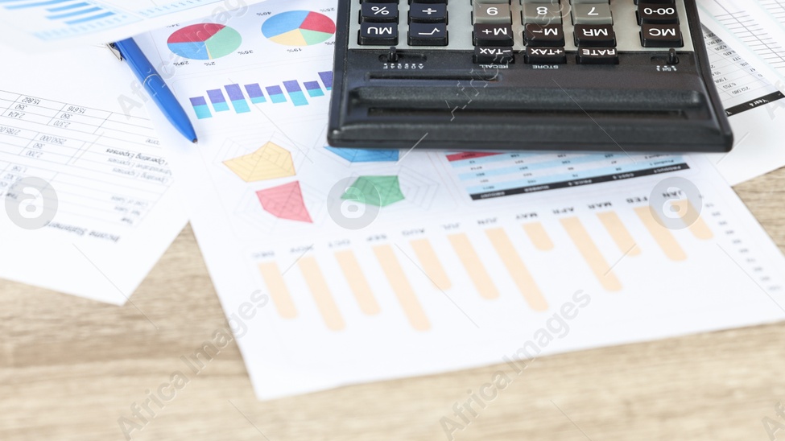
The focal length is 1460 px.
How far does the blue pen lie from the point of view of this shot?
A. 60.2 cm
B. 114.1 cm
A. 60.2 cm
